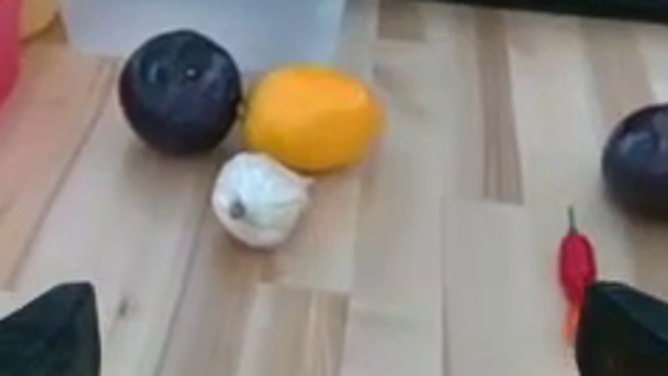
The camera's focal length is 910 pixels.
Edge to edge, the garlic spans 4 cm.
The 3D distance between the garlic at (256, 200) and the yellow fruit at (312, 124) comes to 6 cm.
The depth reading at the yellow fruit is 47 cm.
